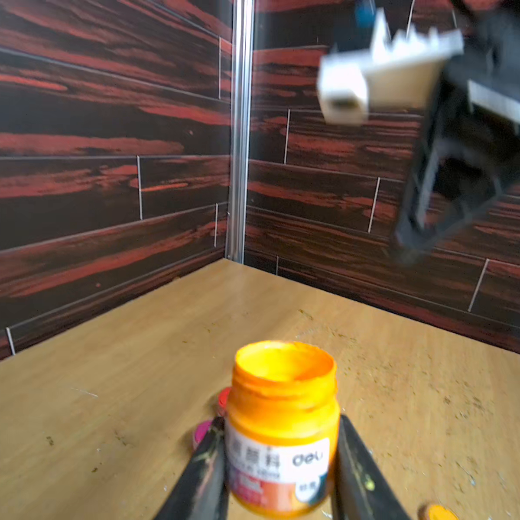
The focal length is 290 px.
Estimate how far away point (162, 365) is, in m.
0.428
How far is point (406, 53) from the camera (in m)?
0.168
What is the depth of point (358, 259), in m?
0.667
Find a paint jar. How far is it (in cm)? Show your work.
Pixel: (283, 407)
Opposite edges: (225, 425), (337, 433)
Size in the image = √((337 - 225)² + (433 - 425)²) = 112 px
True size ≈ 2.9 cm
Depth = focal length · true size / size in the image = 290 · 2.9 / 112 = 7.5 cm
